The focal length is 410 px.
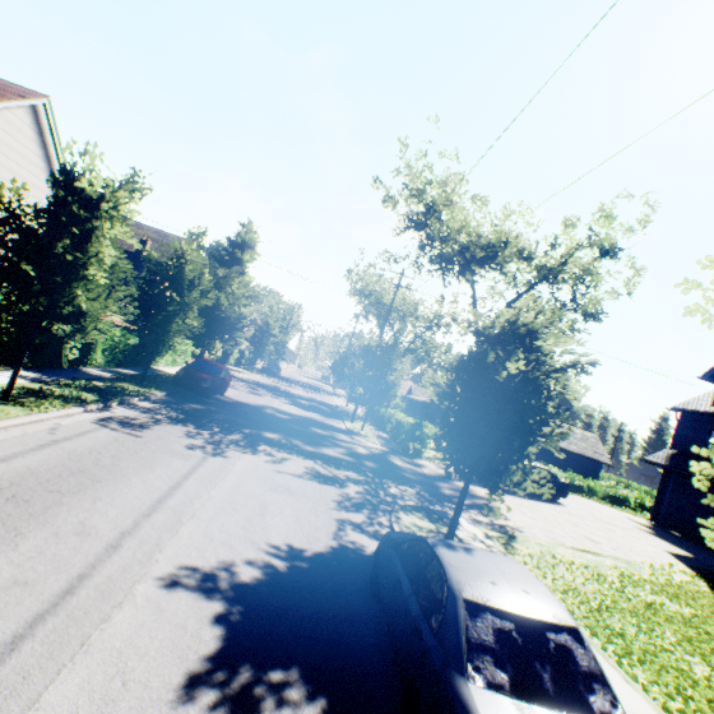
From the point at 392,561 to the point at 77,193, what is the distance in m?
10.6

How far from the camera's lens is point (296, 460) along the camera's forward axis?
13841 millimetres

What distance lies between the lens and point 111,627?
4.29m

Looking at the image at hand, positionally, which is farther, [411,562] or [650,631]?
[650,631]

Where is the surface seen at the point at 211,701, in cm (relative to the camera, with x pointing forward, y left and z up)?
(390, 138, -323)

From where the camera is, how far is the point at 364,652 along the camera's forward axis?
5.46 meters

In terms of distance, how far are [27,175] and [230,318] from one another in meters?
15.1

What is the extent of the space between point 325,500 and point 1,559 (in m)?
7.19

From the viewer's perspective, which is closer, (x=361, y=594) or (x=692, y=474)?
(x=361, y=594)

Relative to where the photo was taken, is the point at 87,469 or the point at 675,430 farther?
the point at 675,430

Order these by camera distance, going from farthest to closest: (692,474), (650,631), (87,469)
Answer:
1. (692,474)
2. (650,631)
3. (87,469)

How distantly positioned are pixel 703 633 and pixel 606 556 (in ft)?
14.0

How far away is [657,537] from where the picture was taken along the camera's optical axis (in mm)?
19045

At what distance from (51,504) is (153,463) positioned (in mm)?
3049

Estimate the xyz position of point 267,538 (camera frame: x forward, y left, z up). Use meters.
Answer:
(7.55, 1.67, -3.33)

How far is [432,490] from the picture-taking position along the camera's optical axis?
17.0 meters

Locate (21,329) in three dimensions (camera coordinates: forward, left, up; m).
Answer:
(13.55, 11.59, 0.95)

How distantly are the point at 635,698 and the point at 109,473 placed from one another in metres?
9.60

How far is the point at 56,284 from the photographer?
9.27 m

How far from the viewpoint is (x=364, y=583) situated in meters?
7.27

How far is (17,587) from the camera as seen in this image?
14.2 ft

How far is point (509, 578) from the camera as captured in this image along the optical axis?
16.4 feet

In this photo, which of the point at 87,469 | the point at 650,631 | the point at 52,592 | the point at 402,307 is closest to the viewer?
the point at 52,592
